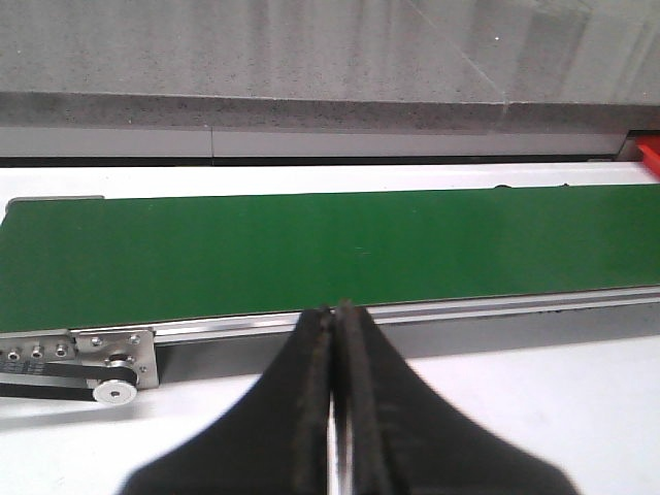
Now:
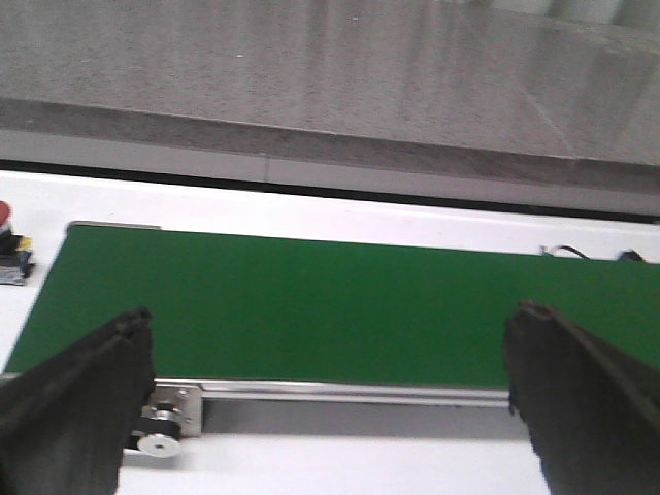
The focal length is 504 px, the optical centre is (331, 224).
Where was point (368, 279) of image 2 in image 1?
[312, 226]
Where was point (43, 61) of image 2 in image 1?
out of view
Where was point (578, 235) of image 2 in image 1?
[515, 177]
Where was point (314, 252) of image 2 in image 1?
[258, 206]
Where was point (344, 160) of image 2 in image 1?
[288, 125]
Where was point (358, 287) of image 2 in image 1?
[303, 233]
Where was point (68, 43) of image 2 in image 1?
[3, 37]
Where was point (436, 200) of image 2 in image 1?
[383, 159]
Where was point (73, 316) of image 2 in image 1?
[20, 280]
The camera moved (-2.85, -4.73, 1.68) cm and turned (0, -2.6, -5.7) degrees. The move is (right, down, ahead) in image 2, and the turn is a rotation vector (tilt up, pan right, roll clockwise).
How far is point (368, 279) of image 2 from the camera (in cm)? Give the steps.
In image 1: (312, 226)
Lens distortion: small
Corrected for the turn = (312, 226) rotated by (0, 2.6, 5.7) degrees = (335, 225)
Shift in y = 225 − 279 = -54 px
Pixels from centre = 225 − 224 = 1 px
Depth = (focal length × move down − pixels from centre × move ahead) ÷ shift = (504 × (-4.73) − 1 × 1.68) ÷ (-54) = (-2383.92 − 1.68) ÷ (-54) = -2385.6 ÷ (-54) = 44.2 cm
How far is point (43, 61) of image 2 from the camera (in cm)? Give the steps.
In image 1: out of view, so can't triangulate
Depth by eye ≈ 60.9 cm
